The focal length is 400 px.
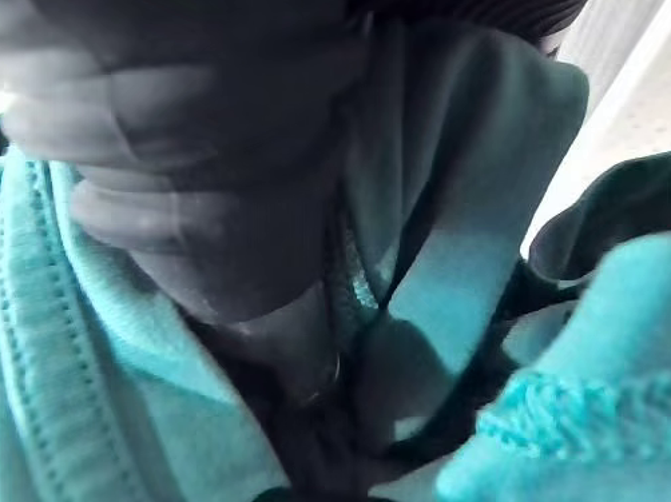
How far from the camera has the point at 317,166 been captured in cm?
6.4

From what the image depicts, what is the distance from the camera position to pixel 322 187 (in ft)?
0.216

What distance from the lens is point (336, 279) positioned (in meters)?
0.074

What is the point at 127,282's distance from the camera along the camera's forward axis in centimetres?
6.4

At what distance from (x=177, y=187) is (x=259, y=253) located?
15 mm

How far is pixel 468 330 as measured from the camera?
73 mm

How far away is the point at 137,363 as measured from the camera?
0.063m

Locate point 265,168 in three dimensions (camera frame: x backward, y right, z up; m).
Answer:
(-0.060, -0.010, 0.012)

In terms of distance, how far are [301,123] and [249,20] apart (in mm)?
15

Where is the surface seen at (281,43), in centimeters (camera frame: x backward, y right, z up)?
(-5.6, -0.7, 2.9)

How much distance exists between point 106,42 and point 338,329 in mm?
57

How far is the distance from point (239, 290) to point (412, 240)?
0.034 metres

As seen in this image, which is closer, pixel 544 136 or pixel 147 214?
pixel 147 214

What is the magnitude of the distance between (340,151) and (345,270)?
0.84 inches

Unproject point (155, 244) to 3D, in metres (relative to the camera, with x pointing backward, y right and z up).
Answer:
(-0.060, -0.026, 0.001)

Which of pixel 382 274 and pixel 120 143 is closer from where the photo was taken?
pixel 120 143

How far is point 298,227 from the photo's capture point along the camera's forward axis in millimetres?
65

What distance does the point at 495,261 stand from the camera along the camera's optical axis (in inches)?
2.93

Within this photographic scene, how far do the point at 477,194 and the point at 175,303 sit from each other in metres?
0.057

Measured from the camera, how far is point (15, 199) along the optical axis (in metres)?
0.064
